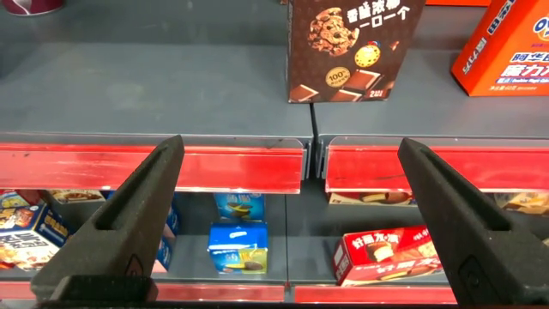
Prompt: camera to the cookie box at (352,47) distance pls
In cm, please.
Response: approximately 21.0 cm

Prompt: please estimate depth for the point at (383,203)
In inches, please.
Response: approximately 25.2 in

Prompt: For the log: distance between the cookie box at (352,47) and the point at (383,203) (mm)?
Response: approximately 512 mm

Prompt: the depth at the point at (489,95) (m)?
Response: approximately 0.254 m

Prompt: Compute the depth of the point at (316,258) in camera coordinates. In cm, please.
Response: approximately 57.7 cm

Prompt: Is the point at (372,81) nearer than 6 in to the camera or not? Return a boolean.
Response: false

